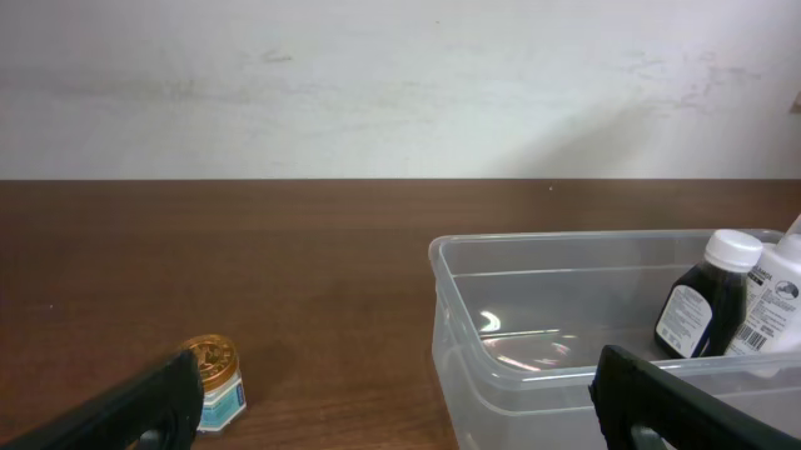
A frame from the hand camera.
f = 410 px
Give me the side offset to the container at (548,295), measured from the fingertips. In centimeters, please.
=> right by 12.1
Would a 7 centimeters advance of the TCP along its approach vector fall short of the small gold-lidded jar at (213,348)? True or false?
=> true
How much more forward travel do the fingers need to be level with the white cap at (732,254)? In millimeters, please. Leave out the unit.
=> 178
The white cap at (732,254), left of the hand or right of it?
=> right
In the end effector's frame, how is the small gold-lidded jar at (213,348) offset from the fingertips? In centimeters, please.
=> left by 11.6; down by 10.5; forward by 11.9
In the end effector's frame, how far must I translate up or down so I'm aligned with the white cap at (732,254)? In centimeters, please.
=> down by 7.2
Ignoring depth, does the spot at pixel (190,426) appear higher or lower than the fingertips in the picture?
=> lower
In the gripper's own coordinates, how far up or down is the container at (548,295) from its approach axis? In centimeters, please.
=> down by 12.6
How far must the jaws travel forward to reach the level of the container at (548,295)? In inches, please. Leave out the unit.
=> 8.0
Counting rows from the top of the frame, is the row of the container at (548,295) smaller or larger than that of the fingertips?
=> smaller
